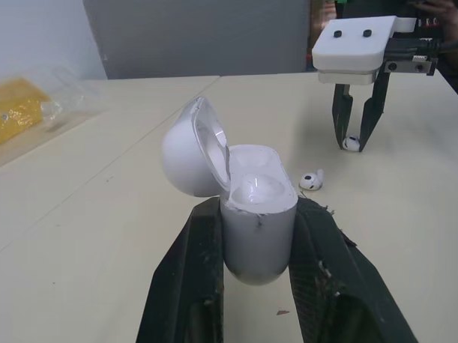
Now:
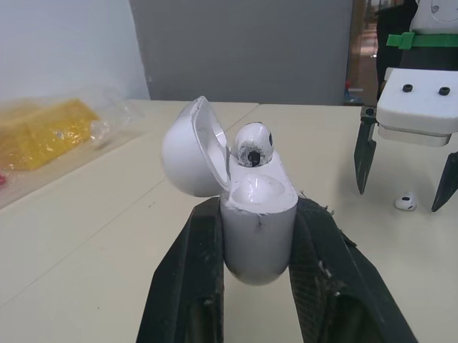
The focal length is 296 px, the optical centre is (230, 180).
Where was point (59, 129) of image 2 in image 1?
[4, 111]
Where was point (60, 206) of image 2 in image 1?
[9, 190]
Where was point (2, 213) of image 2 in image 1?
out of view
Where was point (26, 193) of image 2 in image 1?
out of view
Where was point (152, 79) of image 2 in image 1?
[107, 57]
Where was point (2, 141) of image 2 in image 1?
out of view
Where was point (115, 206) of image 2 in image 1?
[71, 185]
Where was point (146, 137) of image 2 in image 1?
[102, 115]
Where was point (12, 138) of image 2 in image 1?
out of view
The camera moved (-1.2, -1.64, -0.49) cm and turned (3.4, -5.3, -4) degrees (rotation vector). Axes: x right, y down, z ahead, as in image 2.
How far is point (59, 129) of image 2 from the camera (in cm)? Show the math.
In image 1: (4, 111)
Lens distortion: small
With the camera's turn undone = (4, 111) rotated by (-3.4, 5.3, 4) degrees = (51, 119)
Parallax in y = 119 - 129 = -10 px
Pixels from centre = 119 - 180 = -61 px
Depth = (focal length · move down - pixels from centre · move ahead) / parallax = (296 · (-1.64) - (-61) · (-0.49)) / (-10) = (-485.44 - 29.89) / (-10) = -515.33 / (-10) = 51.5 cm
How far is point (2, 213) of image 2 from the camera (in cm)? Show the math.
In image 1: out of view, so can't triangulate
Depth by eye ≈ 35.2 cm
